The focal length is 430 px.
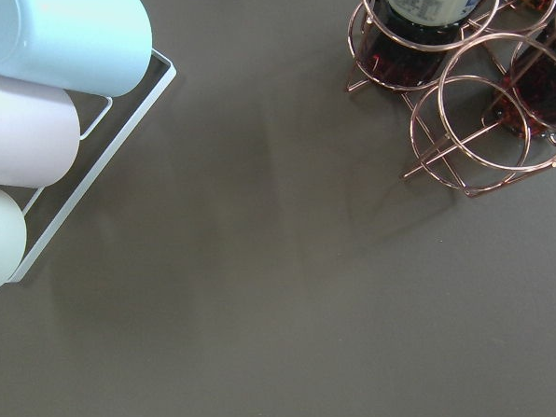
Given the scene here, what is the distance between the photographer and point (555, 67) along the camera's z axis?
0.294 m

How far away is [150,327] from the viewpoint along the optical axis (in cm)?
35.5

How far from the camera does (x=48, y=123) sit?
0.871 ft

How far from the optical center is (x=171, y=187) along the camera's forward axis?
372mm

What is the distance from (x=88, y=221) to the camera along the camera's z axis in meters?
0.367

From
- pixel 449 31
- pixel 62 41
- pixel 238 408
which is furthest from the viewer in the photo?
pixel 238 408

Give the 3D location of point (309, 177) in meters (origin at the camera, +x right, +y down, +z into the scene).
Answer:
(0.027, -0.026, 0.373)

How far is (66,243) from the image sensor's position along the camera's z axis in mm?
365

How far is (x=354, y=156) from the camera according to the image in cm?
37.6

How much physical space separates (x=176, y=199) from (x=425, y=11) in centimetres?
23.3

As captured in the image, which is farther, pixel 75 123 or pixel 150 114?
pixel 150 114

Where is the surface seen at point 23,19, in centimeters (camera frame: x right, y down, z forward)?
(-13.0, -9.7, 22.2)

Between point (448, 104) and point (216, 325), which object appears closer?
point (216, 325)

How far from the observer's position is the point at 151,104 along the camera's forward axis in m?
0.379

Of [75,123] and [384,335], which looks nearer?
[75,123]

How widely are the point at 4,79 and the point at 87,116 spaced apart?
0.424 ft

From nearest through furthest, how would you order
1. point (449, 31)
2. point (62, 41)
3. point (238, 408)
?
point (62, 41)
point (449, 31)
point (238, 408)

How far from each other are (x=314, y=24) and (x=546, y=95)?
19.8 cm

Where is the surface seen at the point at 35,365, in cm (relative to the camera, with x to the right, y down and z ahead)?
(-19.7, 12.8, 35.0)

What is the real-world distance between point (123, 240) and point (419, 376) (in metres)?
0.268

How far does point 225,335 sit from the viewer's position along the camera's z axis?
35.4 cm

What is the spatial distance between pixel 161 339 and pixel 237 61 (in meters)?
0.247

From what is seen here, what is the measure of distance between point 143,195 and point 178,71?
115 millimetres
